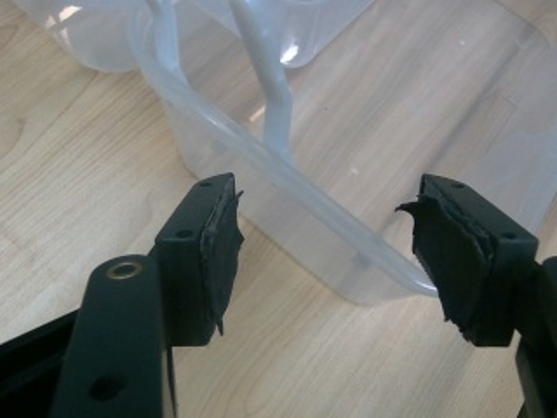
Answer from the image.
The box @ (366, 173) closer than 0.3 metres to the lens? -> Yep
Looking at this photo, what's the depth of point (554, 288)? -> About 64 millimetres
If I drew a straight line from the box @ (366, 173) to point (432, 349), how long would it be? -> About 121 millimetres
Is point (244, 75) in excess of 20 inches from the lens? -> Nope
